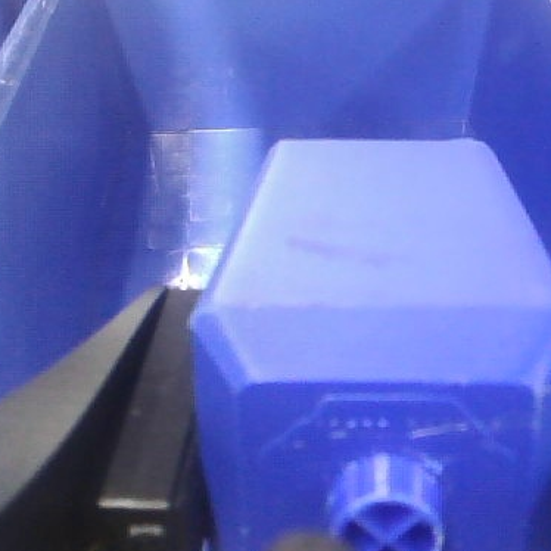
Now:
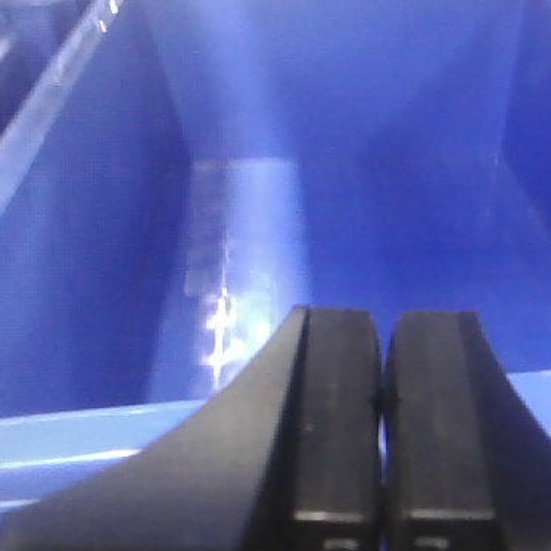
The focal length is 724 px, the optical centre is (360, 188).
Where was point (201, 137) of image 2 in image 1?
[161, 108]
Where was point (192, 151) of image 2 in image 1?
[152, 122]
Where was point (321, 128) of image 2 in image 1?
[286, 99]
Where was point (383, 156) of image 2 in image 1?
[350, 126]
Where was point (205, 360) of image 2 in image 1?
hidden
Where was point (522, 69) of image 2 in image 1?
[491, 41]
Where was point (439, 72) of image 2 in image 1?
[407, 43]
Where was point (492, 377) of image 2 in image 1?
on the gripper
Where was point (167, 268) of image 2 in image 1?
[128, 253]
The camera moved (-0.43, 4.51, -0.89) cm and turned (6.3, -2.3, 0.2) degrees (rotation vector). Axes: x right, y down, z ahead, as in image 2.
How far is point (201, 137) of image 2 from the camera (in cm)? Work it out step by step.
Same point in image 1: (161, 108)
Lens distortion: small
Corrected for the turn = (161, 108) rotated by (-6.3, 2.3, -0.2) degrees = (193, 189)
Disparity in y = 189 - 137 = 52 px
Pixels from centre = 189 - 188 = 1 px
Depth = (focal length * move down - pixels from centre * move ahead) / disparity = (724 * 4.51 - 1 * (-0.89)) / 52 = (3265.24 - (-0.89)) / 52 = 3266.13 / 52 = 62.8 cm
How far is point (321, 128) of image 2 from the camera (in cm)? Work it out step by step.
Same point in image 1: (286, 99)
Lens distortion: small
Corrected for the turn = (286, 99) rotated by (-6.3, 2.3, -0.2) degrees = (316, 179)
Disparity in y = 179 - 128 = 51 px
Pixels from centre = 179 - 188 = -9 px
Depth = (focal length * move down - pixels from centre * move ahead) / disparity = (724 * 4.51 - (-9) * (-0.89)) / 51 = (3265.24 - 8.01) / 51 = 3257.23 / 51 = 63.9 cm
